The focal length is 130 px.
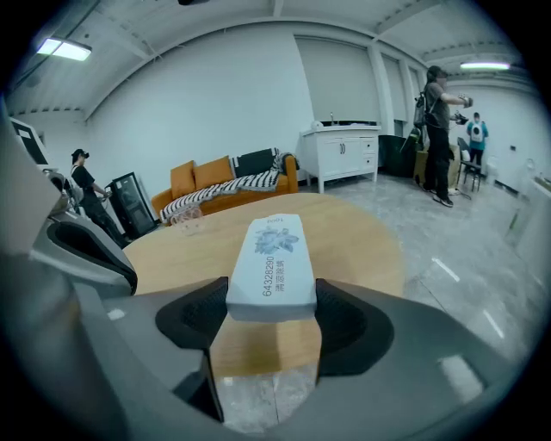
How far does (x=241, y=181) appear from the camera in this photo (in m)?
1.368

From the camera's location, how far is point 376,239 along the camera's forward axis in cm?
24.0

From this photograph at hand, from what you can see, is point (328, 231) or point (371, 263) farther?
point (328, 231)

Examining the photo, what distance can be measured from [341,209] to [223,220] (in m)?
0.408

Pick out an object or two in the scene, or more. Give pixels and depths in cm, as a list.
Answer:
- pack [270, 263]: 10.0 cm
- orange sofa [250, 196]: 132.0 cm
- white cabinet [344, 152]: 141.7 cm

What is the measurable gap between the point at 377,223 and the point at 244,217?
0.407 m

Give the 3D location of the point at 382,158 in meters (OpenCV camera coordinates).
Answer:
(2.036, -1.100, 1.871)

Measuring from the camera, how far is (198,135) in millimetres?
1511

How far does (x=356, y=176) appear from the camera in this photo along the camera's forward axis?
6.760ft

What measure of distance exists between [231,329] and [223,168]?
5.755 feet

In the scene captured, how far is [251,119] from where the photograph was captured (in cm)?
152.5

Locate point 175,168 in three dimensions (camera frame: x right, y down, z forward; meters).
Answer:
(-1.412, -0.714, 1.579)

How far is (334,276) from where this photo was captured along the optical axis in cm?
19.9

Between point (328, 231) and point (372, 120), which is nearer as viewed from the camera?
point (328, 231)

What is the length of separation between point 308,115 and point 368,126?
2.760 feet

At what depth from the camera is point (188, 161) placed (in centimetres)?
164.4

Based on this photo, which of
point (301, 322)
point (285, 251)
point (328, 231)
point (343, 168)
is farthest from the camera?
point (343, 168)

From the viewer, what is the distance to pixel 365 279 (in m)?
0.176
